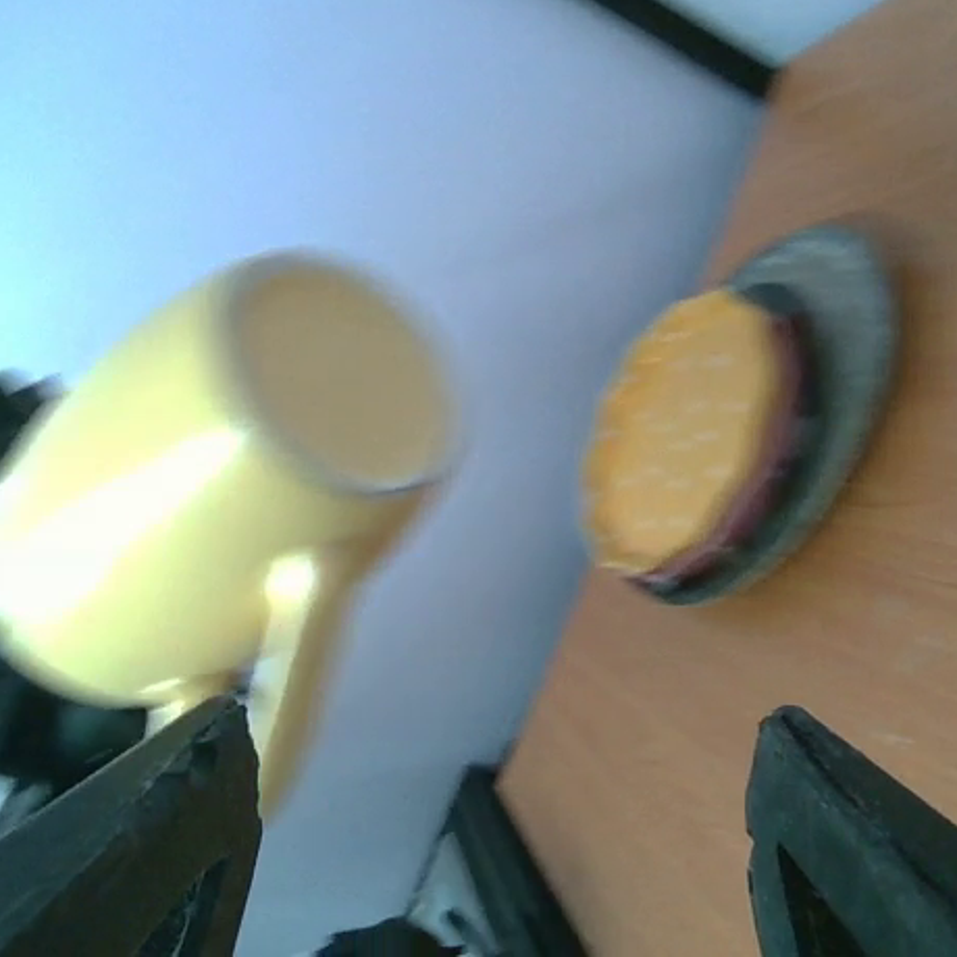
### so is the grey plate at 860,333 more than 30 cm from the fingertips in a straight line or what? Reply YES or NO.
YES

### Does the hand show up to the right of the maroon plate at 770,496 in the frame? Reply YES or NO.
NO

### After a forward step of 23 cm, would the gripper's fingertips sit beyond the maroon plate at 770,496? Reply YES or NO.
NO

